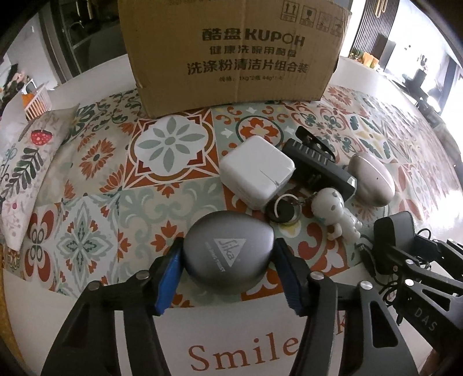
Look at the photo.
A guess about which side of the white figurine keychain the grey round tape measure is on turned out incorrect. Which side was guessed, right or left?
=> right
If I flick the white figurine keychain sideways toward whichever left-or-right border of the image is farthest, does it go right or left?
=> left
